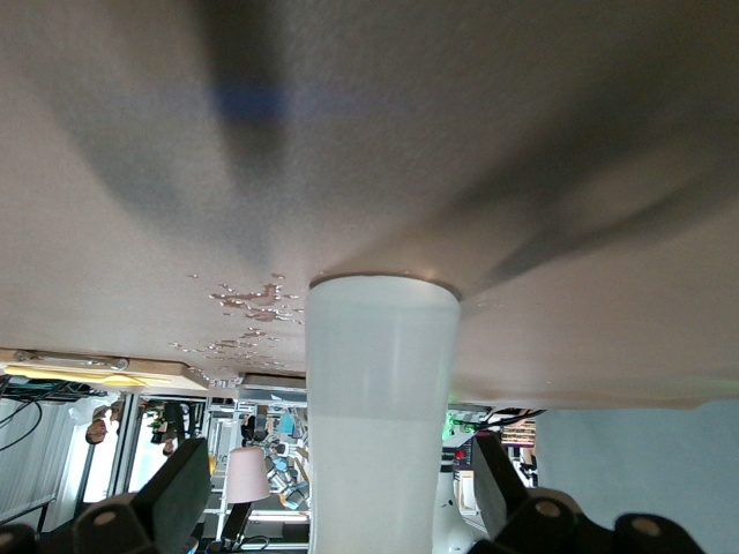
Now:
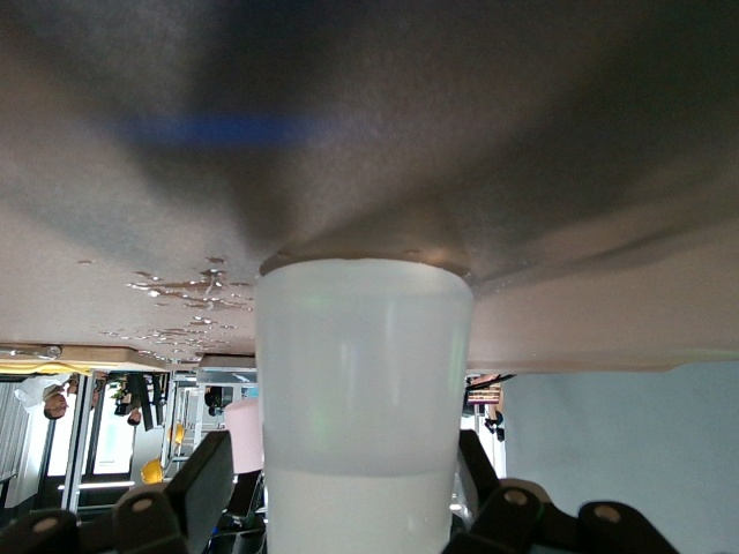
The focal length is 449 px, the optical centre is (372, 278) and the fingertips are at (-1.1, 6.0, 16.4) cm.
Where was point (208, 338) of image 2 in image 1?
[255, 352]
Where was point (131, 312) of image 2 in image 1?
[198, 321]
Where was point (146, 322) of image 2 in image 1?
[208, 332]
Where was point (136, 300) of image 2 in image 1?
[205, 310]
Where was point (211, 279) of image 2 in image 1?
[270, 291]
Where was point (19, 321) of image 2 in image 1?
[101, 328]
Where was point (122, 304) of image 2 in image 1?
[193, 313]
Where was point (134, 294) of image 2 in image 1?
[205, 304]
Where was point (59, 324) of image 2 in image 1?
[134, 333]
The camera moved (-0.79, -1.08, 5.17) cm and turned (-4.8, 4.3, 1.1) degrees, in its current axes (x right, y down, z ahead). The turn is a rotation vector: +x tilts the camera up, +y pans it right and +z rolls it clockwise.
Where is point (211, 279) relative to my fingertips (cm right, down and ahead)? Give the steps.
Same point in image 1: (270, 291)
Lens distortion: small
With the camera's turn undone = (270, 291) rotated by (4.8, -4.3, -1.1) degrees = (234, 256)
Parallax in x = 234 - 211 = 23 px
Pixels from centre = 234 - 372 = -138 px
Depth = (focal length * move right - pixels from centre * move ahead) / parallax = (449 * (-0.79) - (-138) * 5.17) / 23 = (-354.71 - (-713.46)) / 23 = 358.75 / 23 = 15.6 cm
Right of the camera = (x - centre x) * depth / focal length = (211 - 372) * 15.6 / 449 = -5.6 cm
Down from the camera = (y - centre y) * depth / focal length = (279 - 278) * 15.6 / 449 = 0.0 cm
Offset = (right, down, depth) - fingertips = (-5.6, 0.0, 15.6) - (-1.1, 6.0, 16.4) = (-4.5, -6.0, -0.8) cm
If I closed now, would that point be between the fingertips? no
